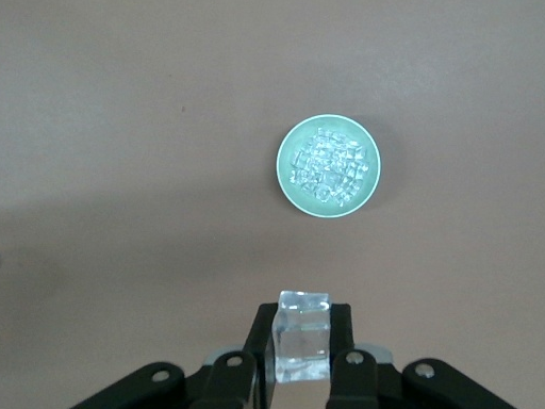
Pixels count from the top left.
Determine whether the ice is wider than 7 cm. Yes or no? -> yes
